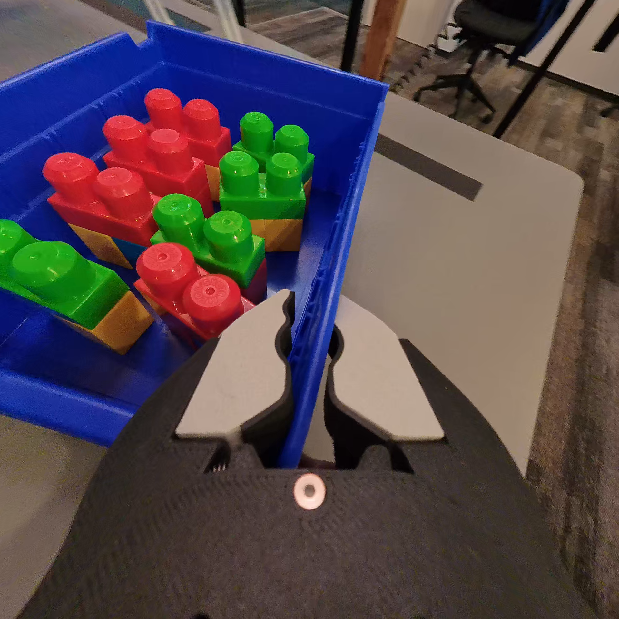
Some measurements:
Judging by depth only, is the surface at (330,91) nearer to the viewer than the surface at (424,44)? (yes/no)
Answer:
Yes.
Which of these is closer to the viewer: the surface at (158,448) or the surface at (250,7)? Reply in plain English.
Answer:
Going with the surface at (158,448).
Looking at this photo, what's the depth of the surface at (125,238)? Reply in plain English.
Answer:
The surface at (125,238) sits about 17.3 cm away.
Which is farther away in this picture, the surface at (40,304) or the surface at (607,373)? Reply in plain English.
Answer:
That's the surface at (607,373).
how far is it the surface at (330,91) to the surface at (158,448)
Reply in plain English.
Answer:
They're about 27.2 cm apart.
